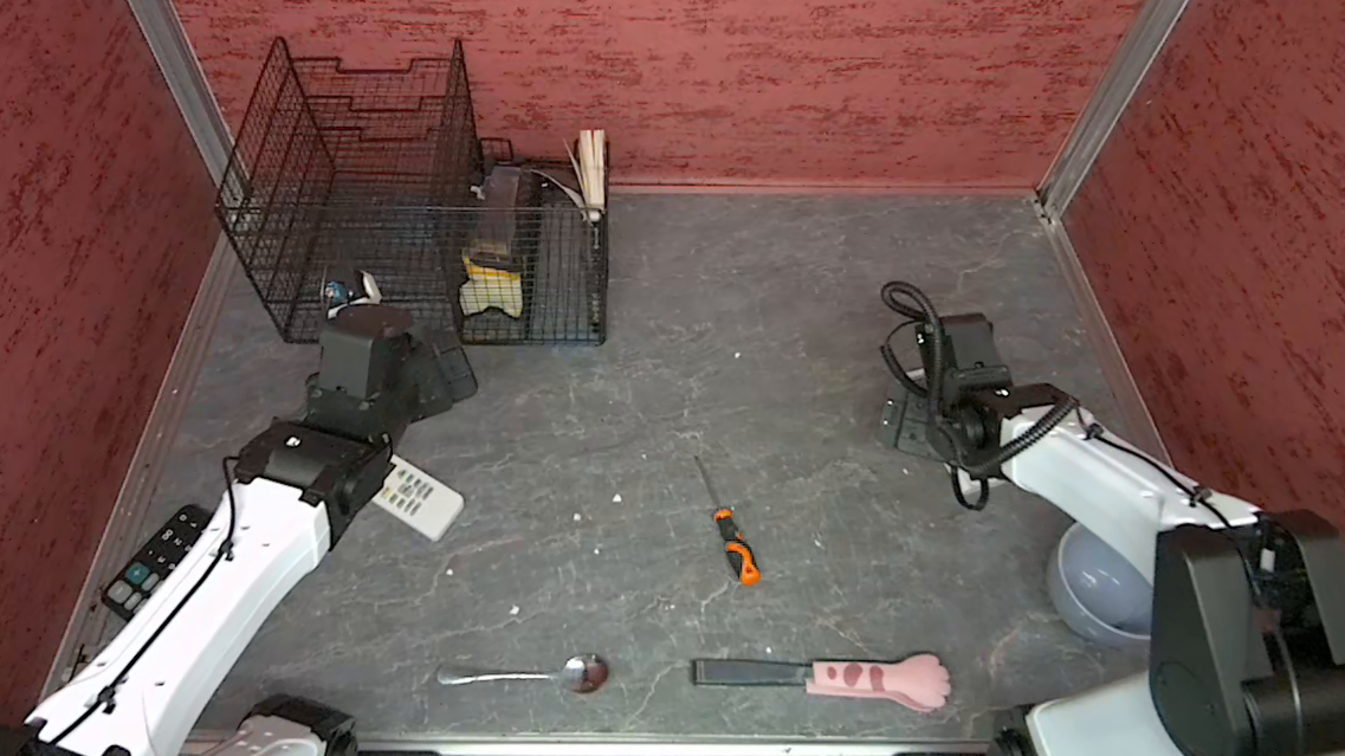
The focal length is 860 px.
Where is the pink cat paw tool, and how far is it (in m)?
(923, 680), 0.794 m
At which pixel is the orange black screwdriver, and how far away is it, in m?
(742, 560), 0.869 m
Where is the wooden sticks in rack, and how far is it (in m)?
(590, 154), 0.989 m
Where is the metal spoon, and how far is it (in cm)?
(588, 673), 79.8 cm
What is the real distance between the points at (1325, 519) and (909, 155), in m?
0.809
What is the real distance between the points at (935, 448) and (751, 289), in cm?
37.7
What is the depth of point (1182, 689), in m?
0.480
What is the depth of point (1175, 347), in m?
1.033
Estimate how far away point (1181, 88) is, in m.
1.021
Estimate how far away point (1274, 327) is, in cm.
86.8
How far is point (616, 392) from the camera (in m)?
1.027
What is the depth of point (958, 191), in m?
1.273
